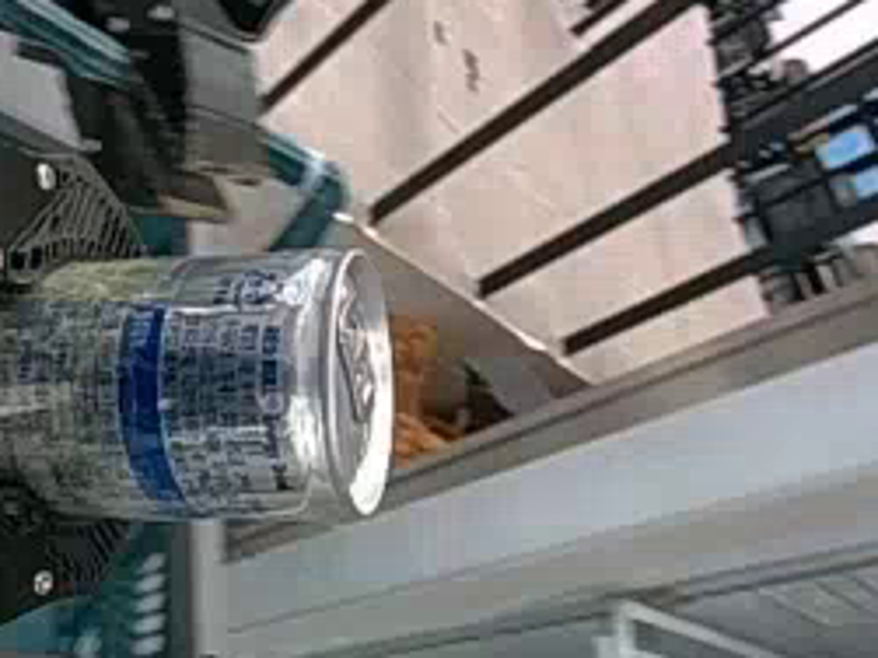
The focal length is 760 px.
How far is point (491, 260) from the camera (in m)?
1.538
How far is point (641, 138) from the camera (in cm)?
266.5
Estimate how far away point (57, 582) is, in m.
0.154
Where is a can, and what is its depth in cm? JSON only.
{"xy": [159, 390], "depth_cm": 13.6}
